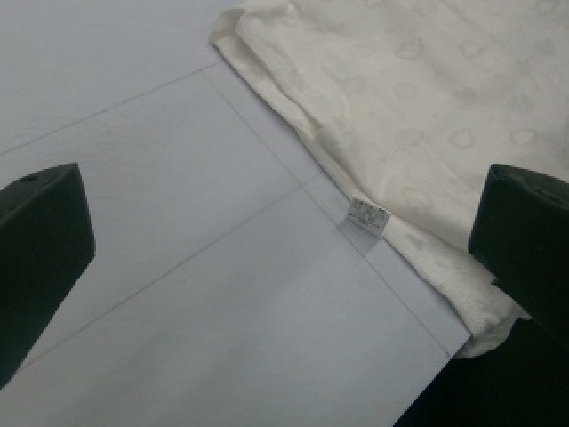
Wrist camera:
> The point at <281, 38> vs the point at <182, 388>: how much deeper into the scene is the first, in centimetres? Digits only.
9.7
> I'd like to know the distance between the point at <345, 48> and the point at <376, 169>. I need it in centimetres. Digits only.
9.3
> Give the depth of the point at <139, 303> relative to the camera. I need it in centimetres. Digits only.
15.8
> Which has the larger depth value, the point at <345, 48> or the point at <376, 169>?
point at <345, 48>
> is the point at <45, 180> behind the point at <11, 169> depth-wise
No
